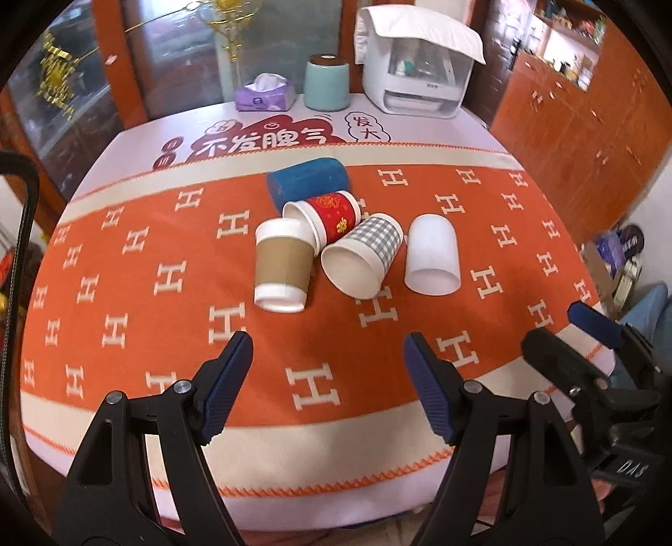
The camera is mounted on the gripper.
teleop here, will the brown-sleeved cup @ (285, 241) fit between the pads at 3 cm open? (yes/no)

no

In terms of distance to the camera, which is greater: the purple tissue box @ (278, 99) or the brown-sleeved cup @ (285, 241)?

purple tissue box

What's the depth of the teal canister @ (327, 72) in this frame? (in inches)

18.4

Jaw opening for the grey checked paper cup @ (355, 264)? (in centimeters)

6.3

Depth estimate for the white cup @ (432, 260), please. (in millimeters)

270

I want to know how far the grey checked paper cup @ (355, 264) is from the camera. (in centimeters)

27.2

